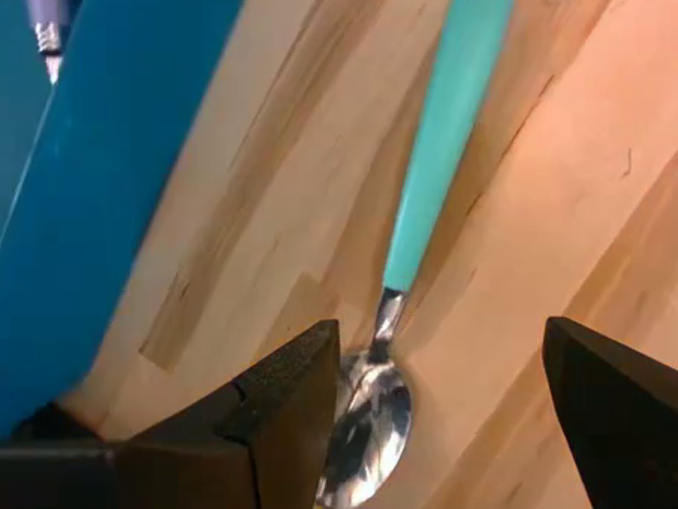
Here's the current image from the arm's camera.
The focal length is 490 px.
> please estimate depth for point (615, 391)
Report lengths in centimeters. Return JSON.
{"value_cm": 7.2}
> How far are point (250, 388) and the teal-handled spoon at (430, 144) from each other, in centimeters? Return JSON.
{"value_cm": 10.6}
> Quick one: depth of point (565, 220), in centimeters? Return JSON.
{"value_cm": 15.6}
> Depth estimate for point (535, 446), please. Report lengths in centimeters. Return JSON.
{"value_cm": 17.0}
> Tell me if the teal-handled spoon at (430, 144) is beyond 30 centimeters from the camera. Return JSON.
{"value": false}
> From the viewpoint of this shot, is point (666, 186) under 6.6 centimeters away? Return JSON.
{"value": false}
